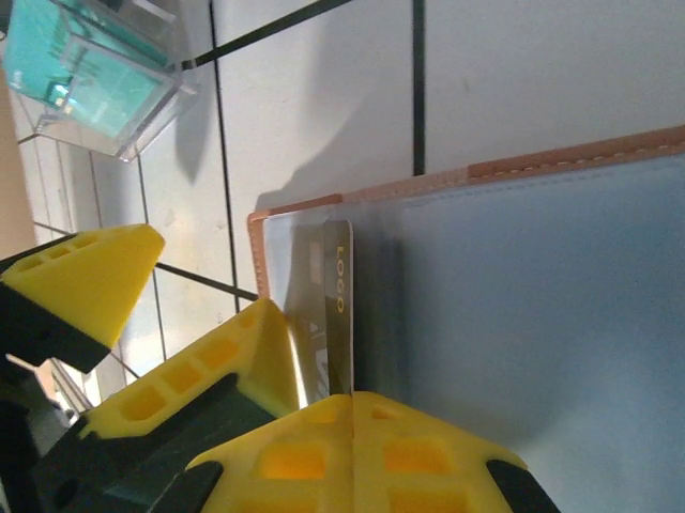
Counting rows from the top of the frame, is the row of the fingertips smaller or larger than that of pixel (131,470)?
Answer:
smaller
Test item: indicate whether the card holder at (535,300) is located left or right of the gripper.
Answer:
right
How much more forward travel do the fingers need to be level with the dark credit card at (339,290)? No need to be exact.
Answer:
3 cm
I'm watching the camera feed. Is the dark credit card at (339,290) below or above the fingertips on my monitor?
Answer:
above
